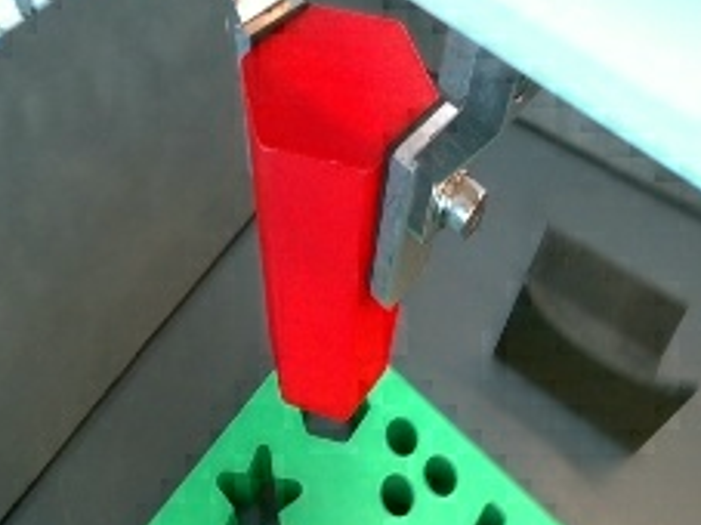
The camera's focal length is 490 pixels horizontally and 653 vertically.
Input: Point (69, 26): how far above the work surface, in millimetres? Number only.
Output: 154
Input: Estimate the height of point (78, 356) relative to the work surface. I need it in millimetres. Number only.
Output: 32
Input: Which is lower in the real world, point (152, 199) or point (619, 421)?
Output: point (619, 421)
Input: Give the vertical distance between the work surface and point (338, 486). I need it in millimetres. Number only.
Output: 48
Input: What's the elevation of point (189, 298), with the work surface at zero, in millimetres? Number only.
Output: 0
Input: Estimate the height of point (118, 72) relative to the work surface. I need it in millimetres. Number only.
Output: 123
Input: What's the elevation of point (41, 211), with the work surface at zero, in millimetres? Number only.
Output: 97
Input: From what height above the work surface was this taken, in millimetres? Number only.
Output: 351
